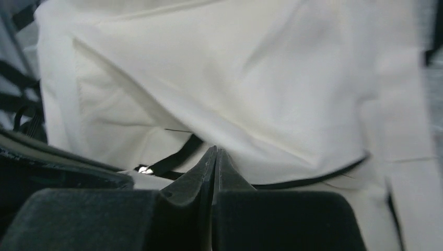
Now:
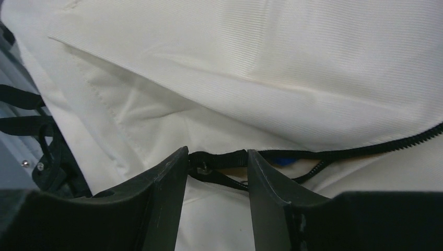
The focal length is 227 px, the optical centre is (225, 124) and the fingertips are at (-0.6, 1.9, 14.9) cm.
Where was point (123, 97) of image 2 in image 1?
[99, 99]
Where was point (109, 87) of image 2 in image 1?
[93, 86]
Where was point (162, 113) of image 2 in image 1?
[128, 123]
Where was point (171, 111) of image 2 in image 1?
[136, 123]
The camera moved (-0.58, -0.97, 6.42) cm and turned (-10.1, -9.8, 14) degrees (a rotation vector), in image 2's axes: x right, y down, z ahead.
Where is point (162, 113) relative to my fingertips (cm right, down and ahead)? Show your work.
Match in image 1: (128, 123)
Lens distortion: too large to triangulate
Estimated depth ≈ 15.9 cm
Right of the camera = (x − centre x) × depth ÷ focal length = (162 − 225) × 15.9 ÷ 227 = -4.4 cm
Down from the camera = (y − centre y) × depth ÷ focal length = (113 − 124) × 15.9 ÷ 227 = -0.8 cm
Offset = (right, down, depth) − fingertips = (-4.4, -0.8, 15.9) − (-0.6, 1.9, 14.9) = (-3.8, -2.7, 1.0) cm
Is that point where the fingertips would close? no
